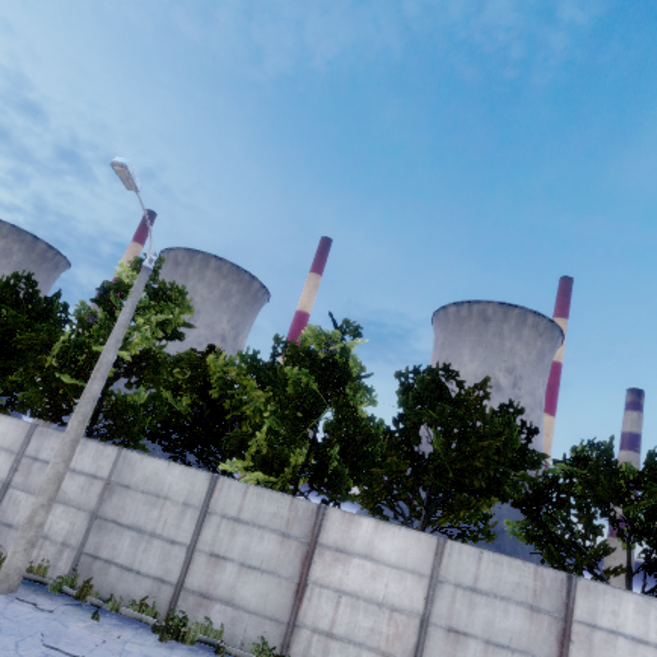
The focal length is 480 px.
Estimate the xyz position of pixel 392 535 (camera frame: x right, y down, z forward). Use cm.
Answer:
(160, 515, 1151)

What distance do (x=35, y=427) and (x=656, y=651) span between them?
16.9 meters

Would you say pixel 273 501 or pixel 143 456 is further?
pixel 143 456

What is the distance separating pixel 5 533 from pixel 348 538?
31.4ft

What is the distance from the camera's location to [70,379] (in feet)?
57.5

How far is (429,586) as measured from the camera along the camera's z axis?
10909 millimetres

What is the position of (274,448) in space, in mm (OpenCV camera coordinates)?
(-1750, 4092, 15971)

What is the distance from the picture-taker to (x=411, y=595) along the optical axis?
10.9 meters

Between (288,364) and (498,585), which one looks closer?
(498,585)

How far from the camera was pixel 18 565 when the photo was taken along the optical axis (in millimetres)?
11156

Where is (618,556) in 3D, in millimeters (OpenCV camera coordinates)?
(47896, 37876, 74779)

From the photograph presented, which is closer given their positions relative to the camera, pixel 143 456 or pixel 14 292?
pixel 143 456

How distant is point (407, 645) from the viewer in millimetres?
10508

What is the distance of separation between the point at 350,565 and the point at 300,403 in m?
5.89

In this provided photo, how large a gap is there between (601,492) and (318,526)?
914cm

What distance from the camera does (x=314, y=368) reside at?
17.7 metres

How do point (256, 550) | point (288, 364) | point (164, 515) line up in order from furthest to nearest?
point (288, 364)
point (164, 515)
point (256, 550)

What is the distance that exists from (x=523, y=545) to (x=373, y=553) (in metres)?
64.7

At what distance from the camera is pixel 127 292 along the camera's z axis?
1972 cm

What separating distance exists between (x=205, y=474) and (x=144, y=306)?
8.27m

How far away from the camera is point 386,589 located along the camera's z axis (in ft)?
36.3

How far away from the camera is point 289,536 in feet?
38.9

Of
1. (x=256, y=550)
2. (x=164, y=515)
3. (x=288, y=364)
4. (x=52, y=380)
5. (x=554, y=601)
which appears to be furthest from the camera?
(x=52, y=380)
